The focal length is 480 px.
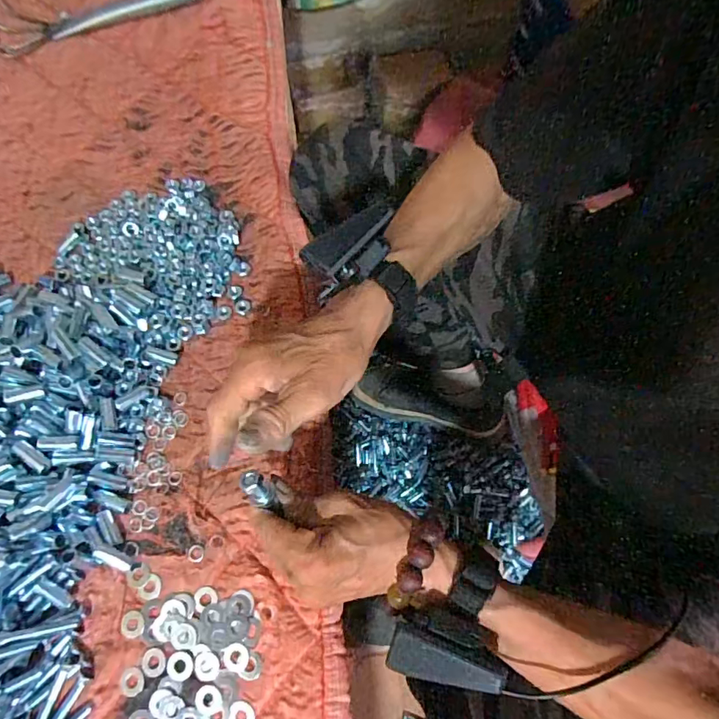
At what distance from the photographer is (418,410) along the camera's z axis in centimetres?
80.3

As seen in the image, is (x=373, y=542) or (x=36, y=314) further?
(x=36, y=314)

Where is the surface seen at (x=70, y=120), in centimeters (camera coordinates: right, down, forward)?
(-36.0, -29.3, 60.6)

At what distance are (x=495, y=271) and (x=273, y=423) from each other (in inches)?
12.67

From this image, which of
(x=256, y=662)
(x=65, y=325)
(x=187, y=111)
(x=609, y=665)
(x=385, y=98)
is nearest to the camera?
(x=609, y=665)

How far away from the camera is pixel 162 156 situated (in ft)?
1.96

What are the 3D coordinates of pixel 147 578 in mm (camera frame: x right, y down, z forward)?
(-185, 192, 392)

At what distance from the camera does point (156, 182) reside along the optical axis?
57.9 centimetres

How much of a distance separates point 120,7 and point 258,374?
2.162ft

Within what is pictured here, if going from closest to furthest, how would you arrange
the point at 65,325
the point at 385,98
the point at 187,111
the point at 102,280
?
1. the point at 65,325
2. the point at 102,280
3. the point at 187,111
4. the point at 385,98

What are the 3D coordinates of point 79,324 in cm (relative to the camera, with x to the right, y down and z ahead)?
(-27.0, -3.1, 45.1)

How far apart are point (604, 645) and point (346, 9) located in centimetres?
123.2

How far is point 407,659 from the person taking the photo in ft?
0.95

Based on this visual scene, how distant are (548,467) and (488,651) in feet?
1.11

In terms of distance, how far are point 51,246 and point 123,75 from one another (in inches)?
10.28

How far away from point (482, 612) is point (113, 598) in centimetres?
30.5

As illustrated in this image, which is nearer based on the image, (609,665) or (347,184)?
(609,665)

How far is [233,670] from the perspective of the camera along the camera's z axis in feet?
1.19

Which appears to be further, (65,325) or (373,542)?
(65,325)

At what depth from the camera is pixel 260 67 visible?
0.65 meters

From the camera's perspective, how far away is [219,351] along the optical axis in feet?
1.61

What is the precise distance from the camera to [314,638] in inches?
14.81

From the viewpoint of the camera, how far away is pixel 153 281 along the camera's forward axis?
50.2 centimetres
